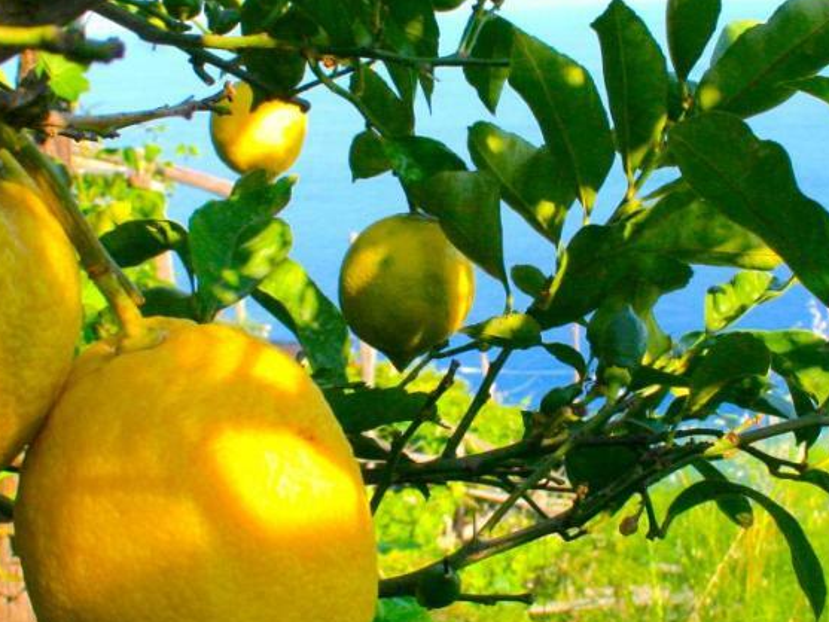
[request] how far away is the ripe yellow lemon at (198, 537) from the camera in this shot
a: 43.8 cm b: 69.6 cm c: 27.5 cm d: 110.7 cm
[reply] a: 43.8 cm
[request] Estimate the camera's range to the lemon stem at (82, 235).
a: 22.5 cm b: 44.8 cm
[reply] b: 44.8 cm
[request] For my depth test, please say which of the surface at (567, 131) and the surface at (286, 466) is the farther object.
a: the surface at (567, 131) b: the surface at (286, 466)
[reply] a: the surface at (567, 131)
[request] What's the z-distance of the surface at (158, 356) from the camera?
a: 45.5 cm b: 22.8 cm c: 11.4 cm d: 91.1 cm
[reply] a: 45.5 cm
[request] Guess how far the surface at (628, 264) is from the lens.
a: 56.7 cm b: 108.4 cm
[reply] a: 56.7 cm
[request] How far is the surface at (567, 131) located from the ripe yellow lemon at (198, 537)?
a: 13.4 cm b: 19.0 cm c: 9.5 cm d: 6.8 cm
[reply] b: 19.0 cm
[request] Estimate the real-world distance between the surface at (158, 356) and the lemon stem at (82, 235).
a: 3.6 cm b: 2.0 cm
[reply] a: 3.6 cm
